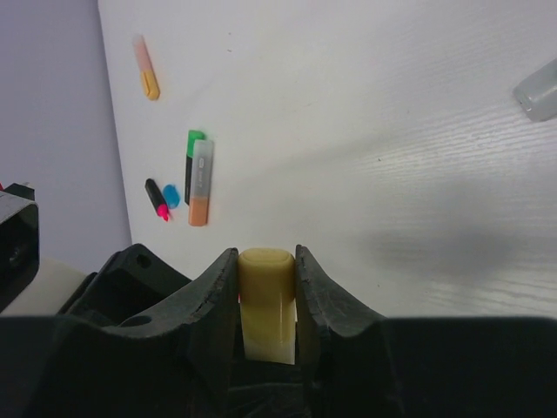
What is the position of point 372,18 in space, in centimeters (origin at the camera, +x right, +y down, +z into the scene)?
(6.8, -14.2, 25.1)

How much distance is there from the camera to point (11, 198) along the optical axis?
12.7cm

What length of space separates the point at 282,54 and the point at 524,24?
0.199m

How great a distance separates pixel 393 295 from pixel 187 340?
9.10 inches

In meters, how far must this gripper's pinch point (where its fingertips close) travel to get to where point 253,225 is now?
0.245

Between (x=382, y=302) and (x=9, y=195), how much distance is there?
0.808 feet

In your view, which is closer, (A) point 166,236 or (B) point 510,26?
(B) point 510,26

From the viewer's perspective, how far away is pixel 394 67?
0.796 feet

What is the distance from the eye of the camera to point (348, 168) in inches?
11.15

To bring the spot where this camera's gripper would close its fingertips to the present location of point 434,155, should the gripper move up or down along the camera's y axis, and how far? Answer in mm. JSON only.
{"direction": "up", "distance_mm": 56}

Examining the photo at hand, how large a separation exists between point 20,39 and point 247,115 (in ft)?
1.799

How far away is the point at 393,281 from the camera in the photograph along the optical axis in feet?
0.862

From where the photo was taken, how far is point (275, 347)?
15.0 cm

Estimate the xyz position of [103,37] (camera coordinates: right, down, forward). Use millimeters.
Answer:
(-377, -371, 723)

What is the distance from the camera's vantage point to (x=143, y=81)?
53.8 centimetres

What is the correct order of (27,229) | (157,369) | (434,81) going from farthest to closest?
(434,81)
(27,229)
(157,369)

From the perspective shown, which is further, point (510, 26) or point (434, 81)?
point (434, 81)

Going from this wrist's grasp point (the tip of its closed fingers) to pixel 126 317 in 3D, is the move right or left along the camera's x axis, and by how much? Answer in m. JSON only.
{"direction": "left", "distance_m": 0.064}

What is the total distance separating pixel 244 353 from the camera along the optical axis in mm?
151

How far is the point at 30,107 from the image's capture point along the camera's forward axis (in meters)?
0.634

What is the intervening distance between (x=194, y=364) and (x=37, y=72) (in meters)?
0.783

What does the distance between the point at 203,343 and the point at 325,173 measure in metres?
0.244

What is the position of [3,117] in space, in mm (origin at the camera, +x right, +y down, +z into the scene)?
(-495, -169, 609)

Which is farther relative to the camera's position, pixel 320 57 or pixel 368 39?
pixel 320 57

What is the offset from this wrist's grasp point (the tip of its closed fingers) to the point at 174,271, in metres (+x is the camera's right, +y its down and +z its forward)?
(-0.049, 0.012, 0.027)

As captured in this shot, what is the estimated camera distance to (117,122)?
72.5 cm

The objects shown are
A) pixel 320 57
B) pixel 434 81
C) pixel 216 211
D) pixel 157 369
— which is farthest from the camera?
pixel 216 211
